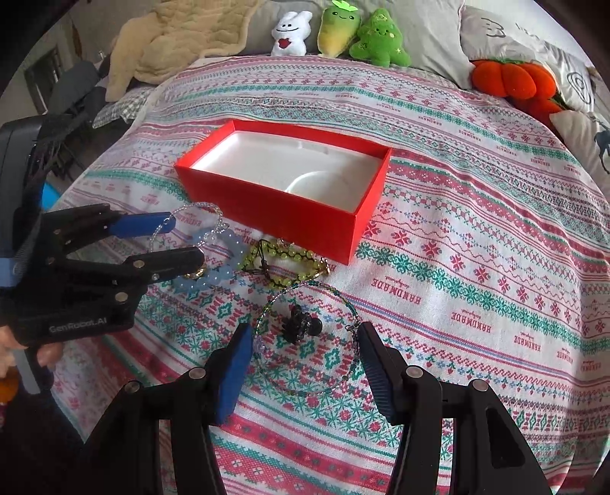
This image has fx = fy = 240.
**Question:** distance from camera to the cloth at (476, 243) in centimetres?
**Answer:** Maybe 18.4 centimeters.

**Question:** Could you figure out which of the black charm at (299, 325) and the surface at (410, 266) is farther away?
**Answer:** That's the surface at (410, 266).

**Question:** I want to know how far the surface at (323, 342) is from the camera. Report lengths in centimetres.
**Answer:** I'd estimate 15.4 centimeters.

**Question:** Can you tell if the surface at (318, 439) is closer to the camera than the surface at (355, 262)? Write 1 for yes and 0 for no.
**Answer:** 1

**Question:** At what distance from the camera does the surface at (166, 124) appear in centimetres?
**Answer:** Close to 34.8 centimeters.

